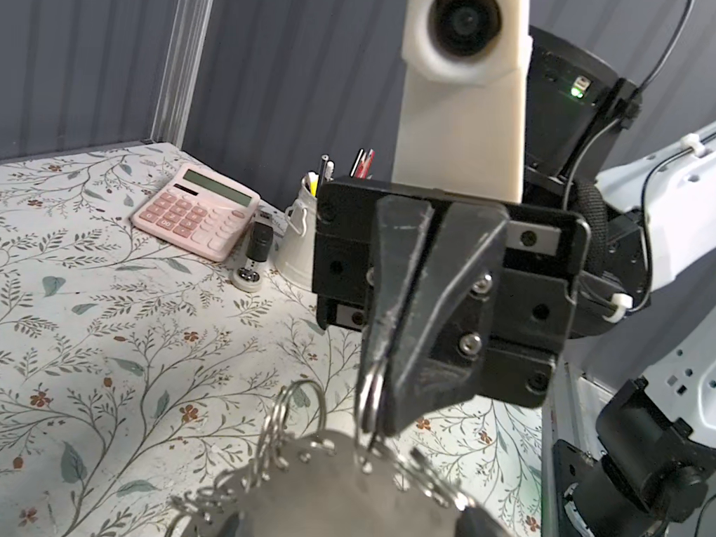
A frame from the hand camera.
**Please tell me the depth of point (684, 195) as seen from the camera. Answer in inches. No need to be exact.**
Roughly 11 inches from the viewpoint.

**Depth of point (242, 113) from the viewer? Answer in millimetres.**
Roughly 803 millimetres.

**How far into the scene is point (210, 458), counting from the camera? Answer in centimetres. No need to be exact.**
That's 37 centimetres.

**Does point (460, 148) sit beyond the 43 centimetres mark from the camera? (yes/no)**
no

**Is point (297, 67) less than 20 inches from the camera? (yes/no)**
no

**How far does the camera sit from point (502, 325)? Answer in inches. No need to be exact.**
Roughly 7 inches from the viewpoint.

